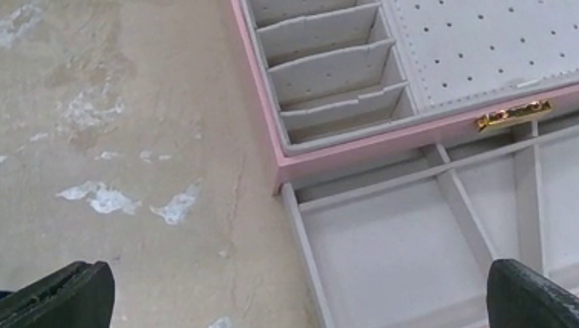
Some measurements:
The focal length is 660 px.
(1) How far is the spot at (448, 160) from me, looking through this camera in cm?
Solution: I'd estimate 34.1cm.
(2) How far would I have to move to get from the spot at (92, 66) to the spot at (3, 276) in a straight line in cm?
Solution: I'd say 11.9cm.
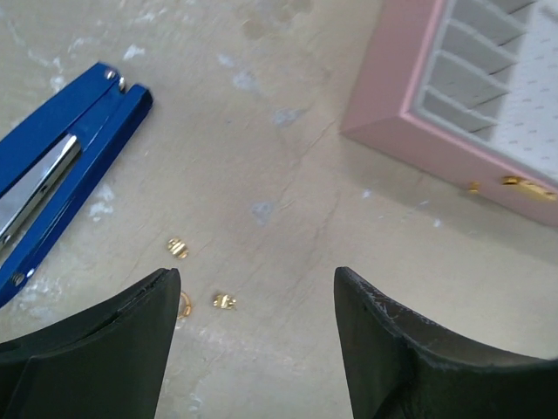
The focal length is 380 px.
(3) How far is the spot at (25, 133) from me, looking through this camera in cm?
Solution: I'd estimate 20.1cm.
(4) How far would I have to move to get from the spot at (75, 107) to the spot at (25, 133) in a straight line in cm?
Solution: I'd say 2.9cm.
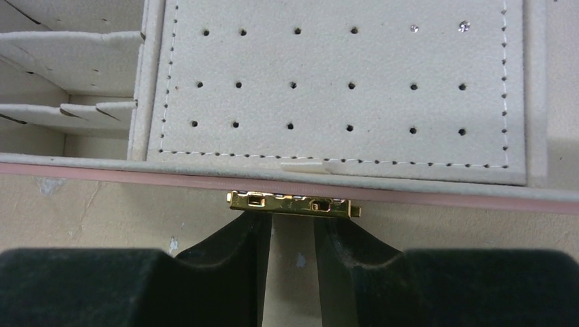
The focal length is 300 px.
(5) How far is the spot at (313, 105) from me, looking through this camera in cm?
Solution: I'd estimate 8.2cm.
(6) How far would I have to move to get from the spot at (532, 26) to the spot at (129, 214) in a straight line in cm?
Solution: I'd say 19.2cm.
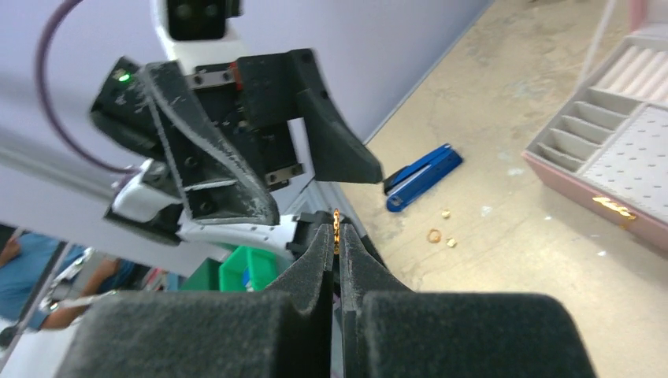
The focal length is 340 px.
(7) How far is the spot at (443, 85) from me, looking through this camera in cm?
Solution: I'd estimate 68.0cm.
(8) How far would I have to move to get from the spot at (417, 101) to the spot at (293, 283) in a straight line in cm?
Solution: I'd say 68.6cm.
